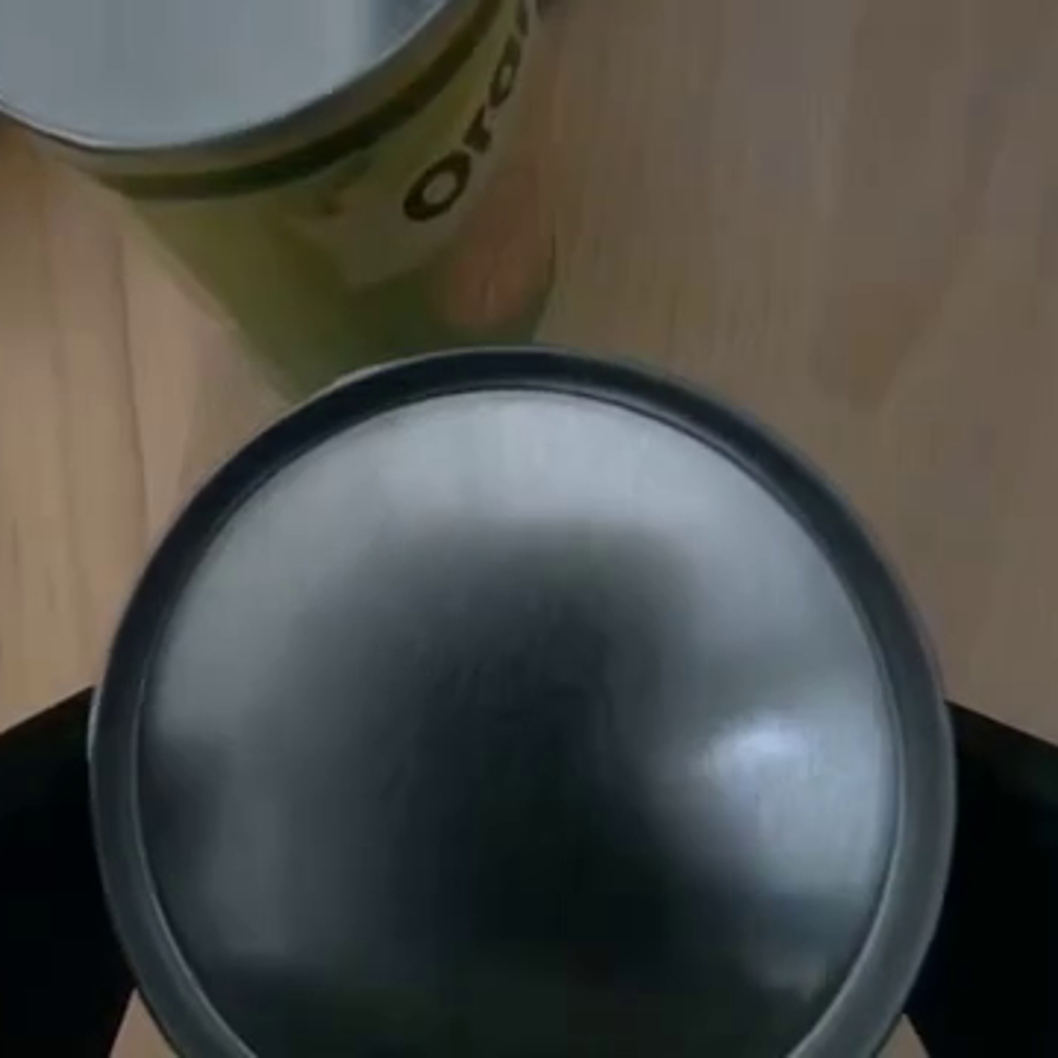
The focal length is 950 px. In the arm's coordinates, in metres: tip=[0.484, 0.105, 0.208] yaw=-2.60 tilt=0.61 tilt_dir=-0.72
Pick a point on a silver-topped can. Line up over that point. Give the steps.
Silver-topped can: at (515, 739)
Spot straight below the gripper: (520, 703)
Gap right in the picture ≈ 0.004 m
Gap up in the picture ≈ -0.005 m
Picture right, in the arm's axes = (cos(yaw), sin(yaw)) = (cos(-2.60), sin(-2.60)) = (-0.857, -0.516)
Picture up, in the arm's axes = (-sin(yaw), cos(yaw)) = (0.516, -0.857)
Move = gap right × picture right + gap up × picture up = 0.004 × (-0.857, -0.516) + (-0.005) × (0.516, -0.857) = (-0.006, 0.002) m
Goal = tip + move = (0.484, 0.105) + (-0.006, 0.002) = (0.478, 0.107) m
Length of the move = √((-0.006)² + 0.002²) = 0.006 m
Already lined up (within 0.02 m)? 0.006 < 0.02, so yes
